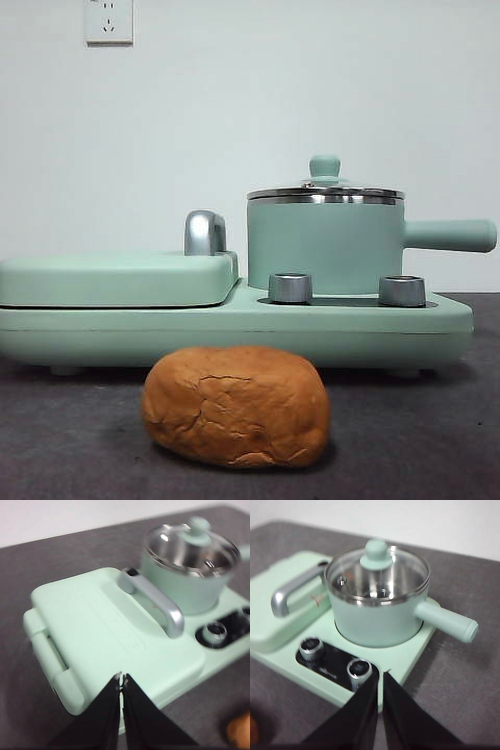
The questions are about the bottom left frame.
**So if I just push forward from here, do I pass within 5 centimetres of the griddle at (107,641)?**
no

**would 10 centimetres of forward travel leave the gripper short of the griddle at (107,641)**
yes

